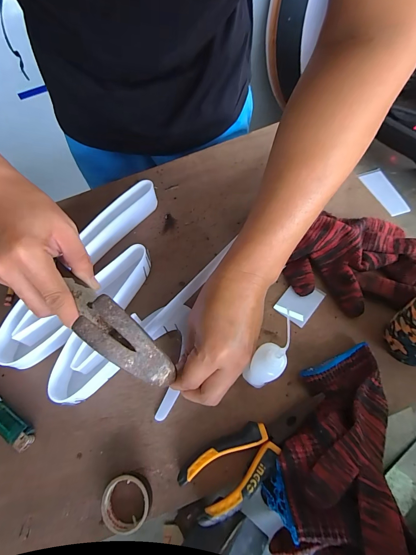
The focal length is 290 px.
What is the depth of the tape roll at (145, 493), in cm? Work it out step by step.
Endpoints: (126, 473), (126, 535)
Physical span ≈ 5.8 cm
Span in the image = 535 - 473 = 62 px
Distance = focal length × physical span / span in the image = 290 × 5.8 / 62 = 27.1 cm
